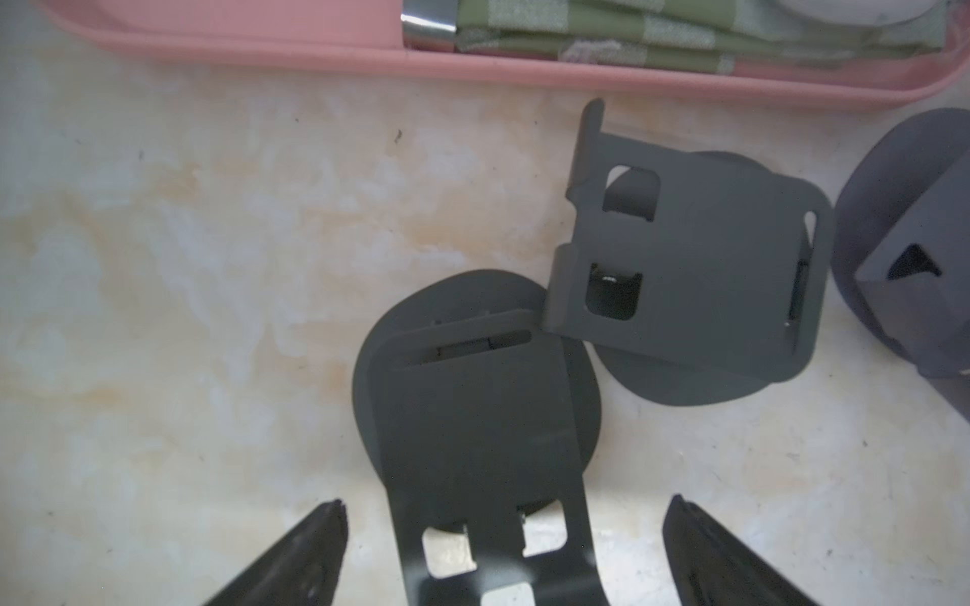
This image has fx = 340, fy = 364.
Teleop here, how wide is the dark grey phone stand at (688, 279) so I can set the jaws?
7.7 centimeters

